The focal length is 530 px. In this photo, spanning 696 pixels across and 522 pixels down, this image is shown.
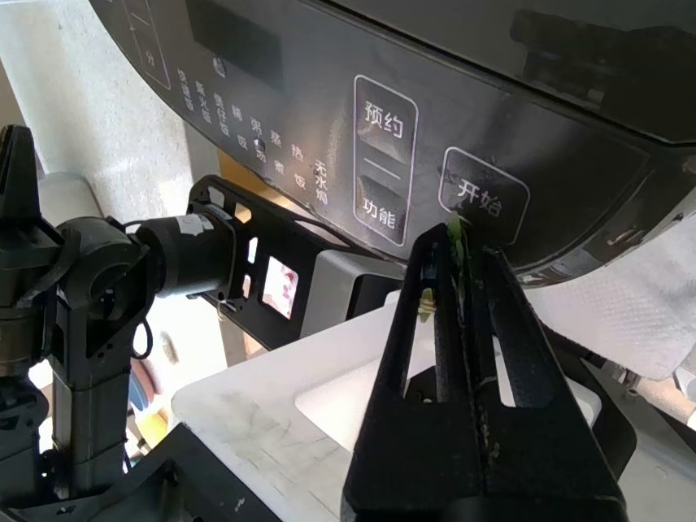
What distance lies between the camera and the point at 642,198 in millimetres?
90

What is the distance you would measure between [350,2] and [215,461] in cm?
21.3

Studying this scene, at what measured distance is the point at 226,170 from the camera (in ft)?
2.265

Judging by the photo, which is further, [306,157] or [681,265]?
[681,265]

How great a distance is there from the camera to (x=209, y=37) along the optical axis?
0.526ft

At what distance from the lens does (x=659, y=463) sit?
1.061 ft

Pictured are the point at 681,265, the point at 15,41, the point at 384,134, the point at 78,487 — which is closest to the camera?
the point at 384,134

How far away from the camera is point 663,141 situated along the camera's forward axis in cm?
8.1

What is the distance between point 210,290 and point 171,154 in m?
0.206

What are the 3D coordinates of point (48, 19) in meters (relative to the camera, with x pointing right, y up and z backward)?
(-0.430, 0.349, -0.814)

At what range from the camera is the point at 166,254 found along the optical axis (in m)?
0.555

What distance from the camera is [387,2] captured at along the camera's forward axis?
0.105 metres

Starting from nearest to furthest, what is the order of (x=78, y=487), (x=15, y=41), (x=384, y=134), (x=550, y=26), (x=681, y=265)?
1. (x=550, y=26)
2. (x=384, y=134)
3. (x=681, y=265)
4. (x=78, y=487)
5. (x=15, y=41)

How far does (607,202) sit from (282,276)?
49.9 centimetres

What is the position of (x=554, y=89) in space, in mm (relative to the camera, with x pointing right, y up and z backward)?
(36, 30, -89)

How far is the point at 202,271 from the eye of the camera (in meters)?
0.592

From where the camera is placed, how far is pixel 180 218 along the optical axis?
23.25 inches

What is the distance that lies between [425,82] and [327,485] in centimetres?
20.1

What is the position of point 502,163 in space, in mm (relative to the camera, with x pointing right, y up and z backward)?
(32, 20, -106)

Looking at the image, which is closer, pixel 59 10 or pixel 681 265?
pixel 681 265

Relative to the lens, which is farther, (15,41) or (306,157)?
(15,41)

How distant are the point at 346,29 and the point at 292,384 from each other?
0.754 ft

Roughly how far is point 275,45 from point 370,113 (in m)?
0.034
